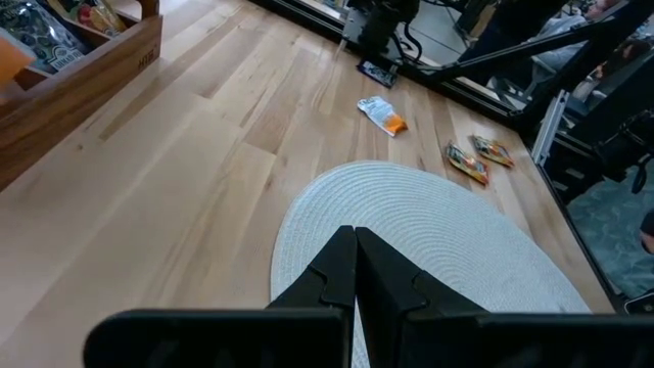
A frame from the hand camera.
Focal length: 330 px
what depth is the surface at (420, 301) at 0.061 m
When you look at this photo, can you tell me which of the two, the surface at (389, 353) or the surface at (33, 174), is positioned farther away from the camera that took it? the surface at (33, 174)
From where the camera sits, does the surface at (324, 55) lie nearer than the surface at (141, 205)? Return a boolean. false
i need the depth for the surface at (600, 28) 0.549 m
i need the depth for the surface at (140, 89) 0.327 m
